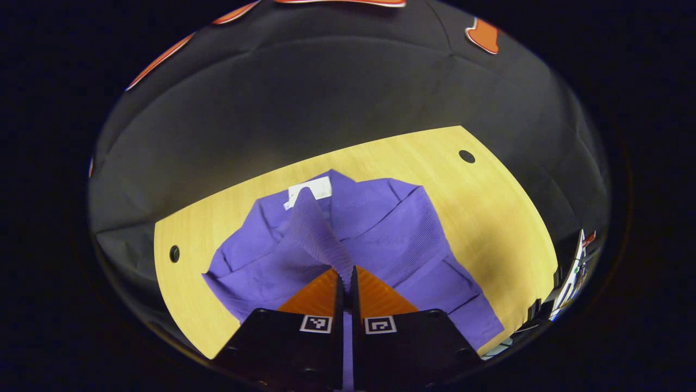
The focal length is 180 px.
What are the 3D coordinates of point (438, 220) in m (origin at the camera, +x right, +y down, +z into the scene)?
(0.175, 0.046, 0.302)

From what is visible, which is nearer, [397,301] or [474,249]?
[397,301]

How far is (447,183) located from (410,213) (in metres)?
0.146

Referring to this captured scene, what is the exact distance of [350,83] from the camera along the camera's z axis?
242 millimetres

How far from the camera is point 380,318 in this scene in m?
0.065

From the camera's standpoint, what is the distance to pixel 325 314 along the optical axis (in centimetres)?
7.1

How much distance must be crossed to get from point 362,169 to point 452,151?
0.284 meters

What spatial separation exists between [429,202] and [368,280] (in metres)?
0.268

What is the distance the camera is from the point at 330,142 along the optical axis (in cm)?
39.1

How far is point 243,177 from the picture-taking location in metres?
0.375

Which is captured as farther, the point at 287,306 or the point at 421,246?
the point at 421,246

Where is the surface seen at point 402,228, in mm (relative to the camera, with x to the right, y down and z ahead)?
(102, 62, 314)

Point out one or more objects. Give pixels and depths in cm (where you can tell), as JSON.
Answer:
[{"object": "yellow wooden table", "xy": [489, 207], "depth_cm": 33.1}, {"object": "white tag", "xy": [314, 185]}, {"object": "purple jacket", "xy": [380, 245], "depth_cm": 30.3}]

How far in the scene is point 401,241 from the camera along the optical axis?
0.984 feet

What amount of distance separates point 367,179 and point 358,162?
0.195 ft

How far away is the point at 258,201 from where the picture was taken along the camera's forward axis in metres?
0.335

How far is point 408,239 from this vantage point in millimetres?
299
